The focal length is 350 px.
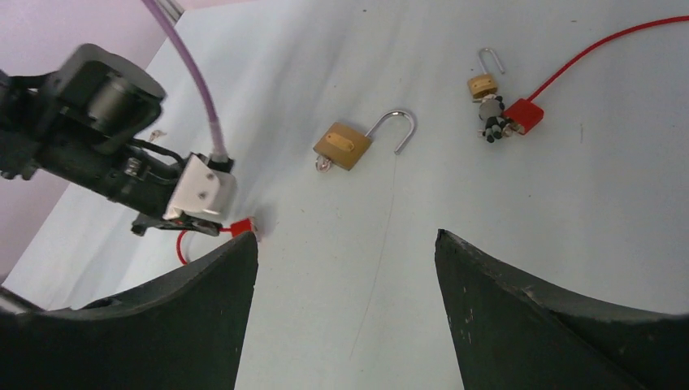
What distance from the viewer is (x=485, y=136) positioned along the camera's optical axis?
1.365 ft

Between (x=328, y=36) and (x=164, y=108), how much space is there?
35.9cm

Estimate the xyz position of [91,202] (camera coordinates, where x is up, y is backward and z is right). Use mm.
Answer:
(-12, -640, -474)

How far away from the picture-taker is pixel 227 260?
0.11 m

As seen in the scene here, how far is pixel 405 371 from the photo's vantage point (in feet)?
1.10

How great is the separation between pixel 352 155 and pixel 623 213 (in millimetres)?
295

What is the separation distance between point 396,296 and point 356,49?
1.308ft

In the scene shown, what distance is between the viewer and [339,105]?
52.5 centimetres

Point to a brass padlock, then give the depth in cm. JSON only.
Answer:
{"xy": [343, 145], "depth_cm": 46.5}

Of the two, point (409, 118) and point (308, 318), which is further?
point (409, 118)

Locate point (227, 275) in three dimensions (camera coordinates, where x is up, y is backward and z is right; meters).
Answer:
(-0.025, -0.109, -0.038)

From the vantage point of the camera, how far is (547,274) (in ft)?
1.08

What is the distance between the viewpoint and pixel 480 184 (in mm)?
393

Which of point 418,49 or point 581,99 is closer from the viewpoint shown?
point 581,99

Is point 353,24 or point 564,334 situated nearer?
point 564,334

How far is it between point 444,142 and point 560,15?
0.779ft

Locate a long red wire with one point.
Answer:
(583,53)

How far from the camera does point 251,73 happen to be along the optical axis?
642 millimetres

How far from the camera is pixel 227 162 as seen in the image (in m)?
0.32
